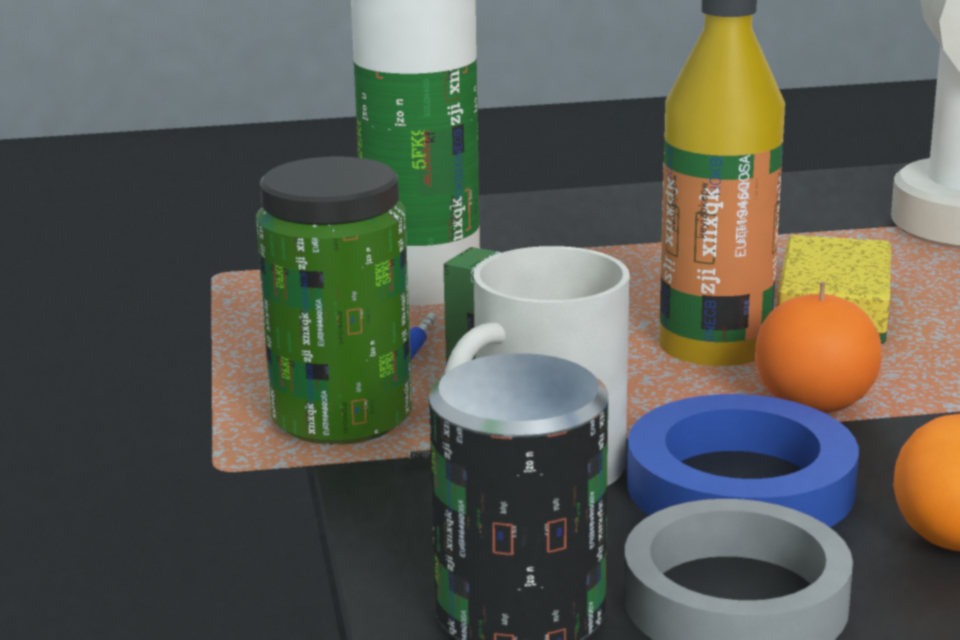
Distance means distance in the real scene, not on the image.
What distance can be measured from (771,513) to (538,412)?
15.4cm

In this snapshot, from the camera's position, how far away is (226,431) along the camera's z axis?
90.5cm

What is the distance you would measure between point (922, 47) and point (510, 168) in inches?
54.28

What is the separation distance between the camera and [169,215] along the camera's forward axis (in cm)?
372.8

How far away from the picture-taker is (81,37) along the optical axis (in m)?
4.236

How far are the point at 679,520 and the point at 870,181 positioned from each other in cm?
59.2

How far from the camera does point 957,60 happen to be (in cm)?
109.8

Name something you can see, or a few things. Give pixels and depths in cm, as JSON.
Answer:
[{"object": "jar", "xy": [335, 299], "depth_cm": 85.0}]

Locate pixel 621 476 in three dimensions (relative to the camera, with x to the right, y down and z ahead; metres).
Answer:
(0.072, 0.079, 0.851)

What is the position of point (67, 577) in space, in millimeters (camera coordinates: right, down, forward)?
(-570, 356, 2325)

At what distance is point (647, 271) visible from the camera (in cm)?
111.4

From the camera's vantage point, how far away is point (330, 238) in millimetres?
837

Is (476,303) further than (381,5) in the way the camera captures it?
No

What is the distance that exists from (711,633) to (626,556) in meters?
0.056

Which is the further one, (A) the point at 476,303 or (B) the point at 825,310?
(B) the point at 825,310

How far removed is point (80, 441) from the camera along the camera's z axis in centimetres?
270.9

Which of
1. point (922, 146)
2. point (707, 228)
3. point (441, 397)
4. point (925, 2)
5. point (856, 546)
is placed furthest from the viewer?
point (922, 146)

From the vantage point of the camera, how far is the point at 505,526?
2.221 feet
